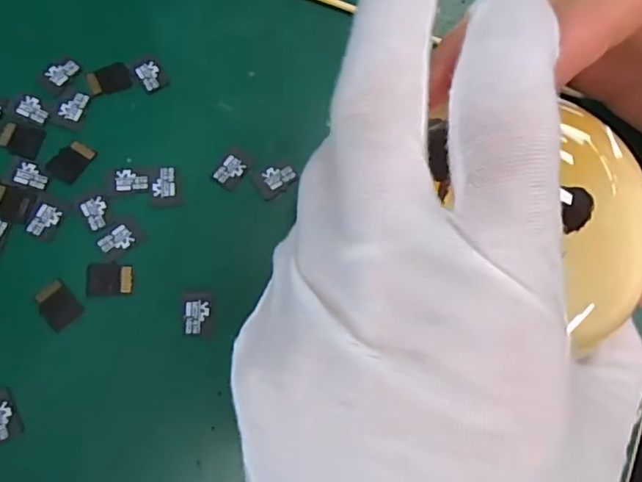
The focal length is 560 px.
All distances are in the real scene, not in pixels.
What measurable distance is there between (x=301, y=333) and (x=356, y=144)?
0.04m

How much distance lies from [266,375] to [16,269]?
110 millimetres

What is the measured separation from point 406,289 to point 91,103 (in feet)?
0.51

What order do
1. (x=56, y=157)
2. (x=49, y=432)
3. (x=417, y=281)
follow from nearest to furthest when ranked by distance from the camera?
(x=417, y=281)
(x=49, y=432)
(x=56, y=157)

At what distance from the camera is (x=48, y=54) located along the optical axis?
210 millimetres

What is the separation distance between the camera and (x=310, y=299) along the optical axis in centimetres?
12.2

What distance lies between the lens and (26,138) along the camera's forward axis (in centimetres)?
20.0

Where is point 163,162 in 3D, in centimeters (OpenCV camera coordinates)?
(-5.7, -2.8, 20.1)

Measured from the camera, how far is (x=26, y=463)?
0.562 feet

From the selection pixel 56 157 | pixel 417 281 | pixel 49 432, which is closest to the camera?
pixel 417 281

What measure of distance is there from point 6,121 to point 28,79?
0.02 metres

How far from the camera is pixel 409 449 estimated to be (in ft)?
0.35

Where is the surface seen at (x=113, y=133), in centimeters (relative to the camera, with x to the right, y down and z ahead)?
(-7.5, -3.9, 20.3)

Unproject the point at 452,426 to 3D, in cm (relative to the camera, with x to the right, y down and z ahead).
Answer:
(2.4, 3.4, 10.3)

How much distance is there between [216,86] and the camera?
21.2 cm

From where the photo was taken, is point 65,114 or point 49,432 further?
point 65,114

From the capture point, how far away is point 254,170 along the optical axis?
20.4cm

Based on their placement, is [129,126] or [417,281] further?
[129,126]

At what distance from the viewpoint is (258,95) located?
8.35 inches

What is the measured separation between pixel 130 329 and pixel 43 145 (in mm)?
74

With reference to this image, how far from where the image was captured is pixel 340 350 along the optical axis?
4.43 inches

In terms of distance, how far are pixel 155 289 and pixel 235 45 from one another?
9.9cm

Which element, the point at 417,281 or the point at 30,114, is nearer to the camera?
the point at 417,281
